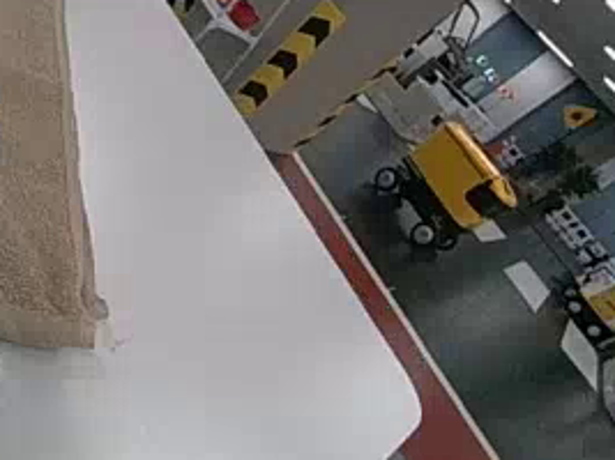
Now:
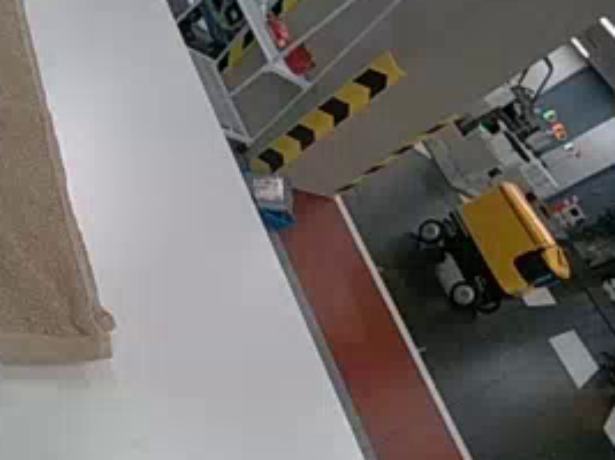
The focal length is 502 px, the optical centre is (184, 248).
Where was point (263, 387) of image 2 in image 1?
[272, 250]
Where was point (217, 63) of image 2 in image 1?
hidden
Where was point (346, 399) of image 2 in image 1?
hidden
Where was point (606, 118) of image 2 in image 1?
[532, 59]
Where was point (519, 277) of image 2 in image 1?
[471, 210]
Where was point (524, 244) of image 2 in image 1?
[472, 179]
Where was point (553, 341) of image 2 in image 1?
[508, 271]
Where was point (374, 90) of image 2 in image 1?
[319, 38]
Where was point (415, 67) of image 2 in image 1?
[356, 11]
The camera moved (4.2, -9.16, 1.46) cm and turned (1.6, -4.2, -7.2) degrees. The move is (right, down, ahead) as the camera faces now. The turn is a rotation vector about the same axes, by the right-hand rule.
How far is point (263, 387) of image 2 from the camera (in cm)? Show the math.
Match in image 1: (272, 250)
Lens distortion: small
With the camera's turn undone = (272, 250) rotated by (-1.6, 4.2, 7.2) degrees = (309, 278)
Shift in y = 278 - 387 = -109 px
Pixels from centre = 278 - 248 = 30 px
Depth = (focal length * move down - pixels from centre * move ahead) / shift = (502 * (-9.16) - 30 * 1.46) / (-109) = (-4598.32 - 43.8) / (-109) = -4642.12 / (-109) = 42.6 cm
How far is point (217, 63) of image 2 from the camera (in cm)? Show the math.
Match in image 1: hidden, so can't triangulate
Depth: about 267.2 cm
